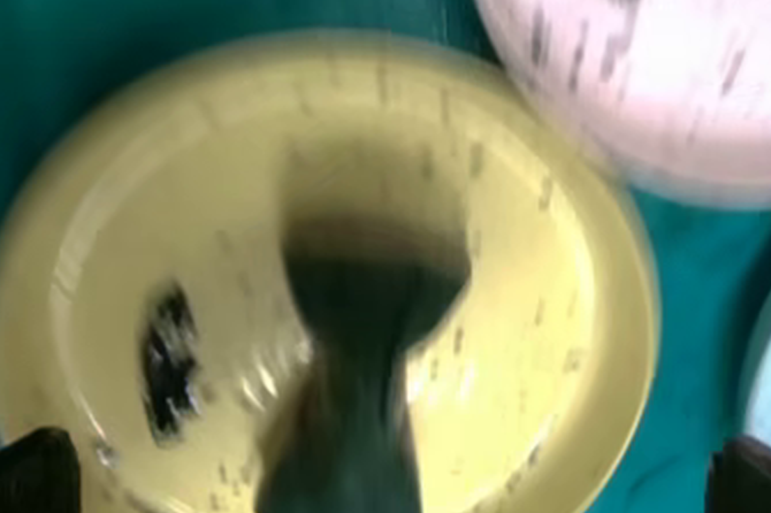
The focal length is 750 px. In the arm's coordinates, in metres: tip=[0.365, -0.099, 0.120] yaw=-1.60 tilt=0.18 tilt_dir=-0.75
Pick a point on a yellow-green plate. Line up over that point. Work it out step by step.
Yellow-green plate: pixel (118, 251)
Going straight down, the gripper lands at: (339, 188)
Gap right in the picture ≈ -0.063 m
Gap up in the picture ≈ -0.017 m
Picture right, in the arm's axes = (cos(yaw), sin(yaw)) = (cos(-1.60), sin(-1.60)) = (-0.029, -1.000)
Picture up, in the arm's axes = (-sin(yaw), cos(yaw)) = (1.000, -0.029)
Move = gap right × picture right + gap up × picture up = -0.063 × (-0.029, -1.000) + (-0.017) × (1.000, -0.029) = (-0.015, 0.063) m
Goal = tip + move = (0.365, -0.099) + (-0.015, 0.063) = (0.350, -0.036) m
Distance to move = √((-0.015)² + 0.063²) = 0.065 m
Lined up before the move (within 0.02 m)? 0.065 ≥ 0.02, so no
